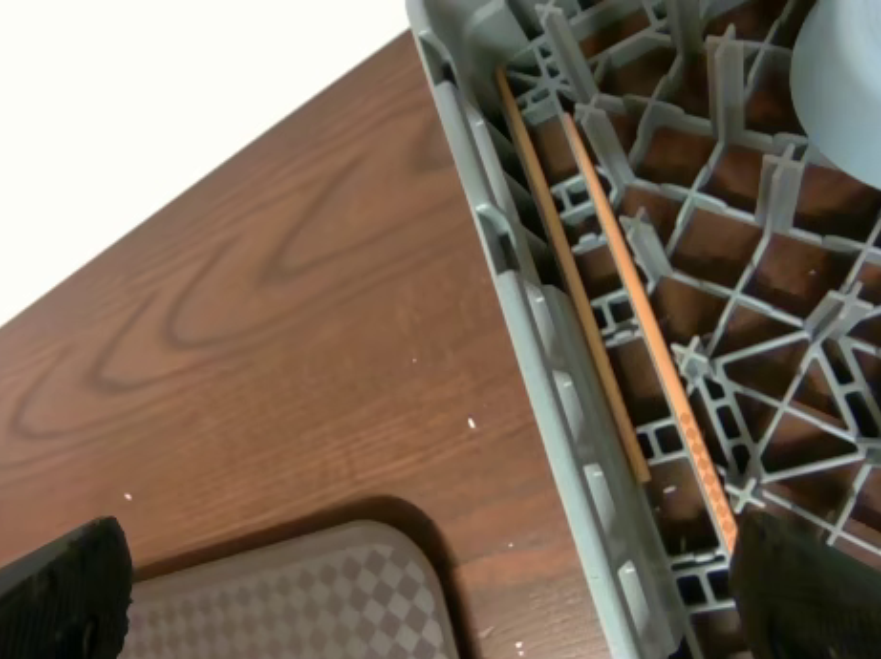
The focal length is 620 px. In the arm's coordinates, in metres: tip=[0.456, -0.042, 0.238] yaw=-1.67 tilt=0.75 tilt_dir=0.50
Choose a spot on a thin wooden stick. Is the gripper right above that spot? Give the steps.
Thin wooden stick: at (539, 184)
Going straight down, the gripper lands at: (629, 493)
Offset right in the image ≈ -0.043 m
Offset up in the image ≈ 0.159 m
Image right, in the arm's axes = (cos(yaw), sin(yaw)) = (cos(-1.67), sin(-1.67)) = (-0.099, -0.995)
Image up, in the arm's axes = (-sin(yaw), cos(yaw)) = (0.995, -0.099)
Move = offset right × image right + offset up × image up = -0.043 × (-0.099, -0.995) + 0.159 × (0.995, -0.099) = (0.162, 0.027) m
New position = tip + move = (0.456, -0.042) + (0.162, 0.027) = (0.618, -0.015) m
Distance to move = √(0.162² + 0.027²) = 0.164 m
Lined up (within 0.02 m)? 0.164 ≥ 0.02, so no
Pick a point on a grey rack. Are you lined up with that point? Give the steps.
Grey rack: at (658, 583)
Going straight down, the gripper lands at: (629, 493)
Offset right in the image ≈ 0.009 m
Offset up in the image ≈ -0.037 m
Image right, in the arm's axes = (cos(yaw), sin(yaw)) = (cos(-1.67), sin(-1.67)) = (-0.099, -0.995)
Image up, in the arm's axes = (-sin(yaw), cos(yaw)) = (0.995, -0.099)
Move = offset right × image right + offset up × image up = 0.009 × (-0.099, -0.995) + (-0.037) × (0.995, -0.099) = (-0.038, -0.005) m
New position = tip + move = (0.456, -0.042) + (-0.038, -0.005) = (0.418, -0.047) m
Distance to move = √((-0.038)² + (-0.005)²) = 0.038 m
Lined up (within 0.02 m)? 0.038 ≥ 0.02, so no
